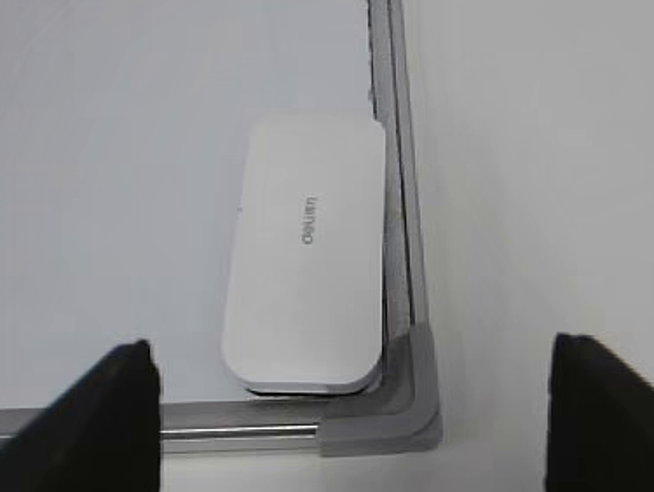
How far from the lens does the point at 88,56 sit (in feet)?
1.528

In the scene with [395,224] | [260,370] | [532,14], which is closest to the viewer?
[260,370]

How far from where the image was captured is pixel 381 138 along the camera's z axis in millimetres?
389

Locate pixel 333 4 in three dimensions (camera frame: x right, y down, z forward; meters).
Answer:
(0.004, -0.136, 0.476)

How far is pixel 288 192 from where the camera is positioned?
1.229ft

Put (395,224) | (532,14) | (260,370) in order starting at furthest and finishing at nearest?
1. (532,14)
2. (395,224)
3. (260,370)

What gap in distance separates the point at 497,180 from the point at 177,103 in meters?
0.169

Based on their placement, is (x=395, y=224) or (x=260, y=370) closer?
(x=260, y=370)

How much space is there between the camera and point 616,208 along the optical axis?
0.394m

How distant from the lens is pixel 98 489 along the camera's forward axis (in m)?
0.097

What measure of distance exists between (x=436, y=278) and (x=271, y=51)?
16.3cm

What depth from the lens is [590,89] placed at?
0.435 meters

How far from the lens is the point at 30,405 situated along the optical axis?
35.8cm

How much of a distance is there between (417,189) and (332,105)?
0.066 m

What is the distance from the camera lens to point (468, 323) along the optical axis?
36.7cm

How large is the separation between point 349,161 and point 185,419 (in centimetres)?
13.1

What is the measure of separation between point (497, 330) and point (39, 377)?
0.193 metres

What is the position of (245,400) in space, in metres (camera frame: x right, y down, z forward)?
(-0.033, 0.062, 0.351)

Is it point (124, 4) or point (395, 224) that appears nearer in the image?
point (395, 224)

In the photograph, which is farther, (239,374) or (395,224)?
(395,224)

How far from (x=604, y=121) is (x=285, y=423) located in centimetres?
22.0

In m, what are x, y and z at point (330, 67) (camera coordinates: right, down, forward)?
(0.002, -0.095, 0.450)

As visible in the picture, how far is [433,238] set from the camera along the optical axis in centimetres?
39.2
